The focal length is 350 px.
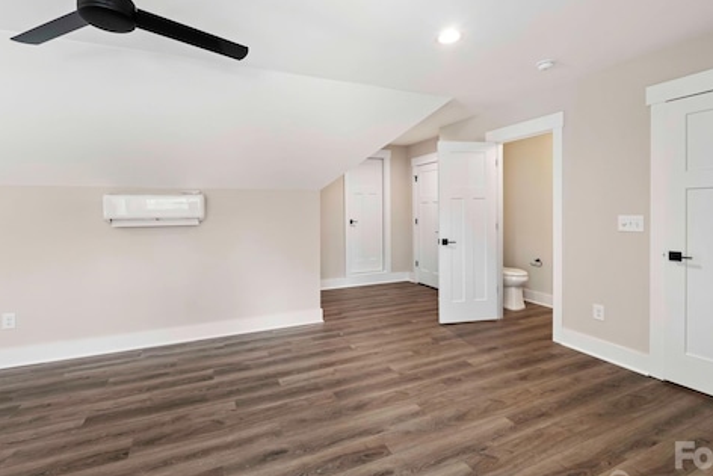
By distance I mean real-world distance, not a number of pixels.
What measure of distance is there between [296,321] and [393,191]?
110 inches

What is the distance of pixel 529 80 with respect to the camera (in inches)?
114

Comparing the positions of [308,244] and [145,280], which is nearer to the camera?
[145,280]

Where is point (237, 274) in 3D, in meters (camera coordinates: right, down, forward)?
(-1.25, 0.36, 3.64)

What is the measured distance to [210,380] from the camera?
8.80 ft

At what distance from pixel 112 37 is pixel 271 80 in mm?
1023

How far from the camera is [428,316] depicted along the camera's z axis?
4.10m

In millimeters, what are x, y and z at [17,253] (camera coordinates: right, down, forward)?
(-2863, 111, 2859)

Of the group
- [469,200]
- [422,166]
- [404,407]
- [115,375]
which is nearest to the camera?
[404,407]

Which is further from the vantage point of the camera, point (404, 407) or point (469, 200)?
point (469, 200)

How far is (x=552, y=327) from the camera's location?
3677mm

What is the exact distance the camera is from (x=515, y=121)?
3.48 meters

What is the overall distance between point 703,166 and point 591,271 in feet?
3.54

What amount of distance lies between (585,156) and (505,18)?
5.39 feet

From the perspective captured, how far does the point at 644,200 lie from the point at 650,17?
50.5 inches

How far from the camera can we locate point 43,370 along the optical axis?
283 cm

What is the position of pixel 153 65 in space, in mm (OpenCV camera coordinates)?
(-1395, -1188, 2231)

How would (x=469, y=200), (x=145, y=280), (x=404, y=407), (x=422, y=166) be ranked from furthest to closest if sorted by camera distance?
(x=422, y=166) → (x=469, y=200) → (x=145, y=280) → (x=404, y=407)

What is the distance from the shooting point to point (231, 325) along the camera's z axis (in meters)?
3.63

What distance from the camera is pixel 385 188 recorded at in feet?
18.6

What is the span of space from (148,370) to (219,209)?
1544 mm

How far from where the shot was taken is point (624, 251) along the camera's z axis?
9.17ft

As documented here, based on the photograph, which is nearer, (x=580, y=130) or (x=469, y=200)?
(x=580, y=130)
